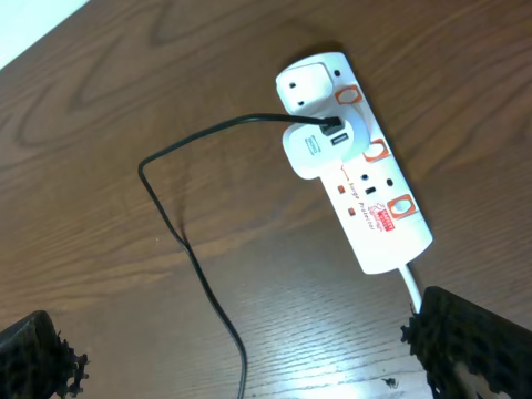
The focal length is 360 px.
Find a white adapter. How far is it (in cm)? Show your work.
Pixel: (351, 161)
Opposite edges: (296, 64), (395, 268)
Span in pixels = √((395 - 296)² + (268 - 64)²) = 227 px
Real span ≈ 20.8 cm
Distance = focal length × real span / span in pixels = 360 × 20.8 / 227 = 33.0 cm
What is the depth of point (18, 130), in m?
0.495
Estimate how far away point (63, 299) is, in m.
0.480
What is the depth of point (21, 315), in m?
0.508
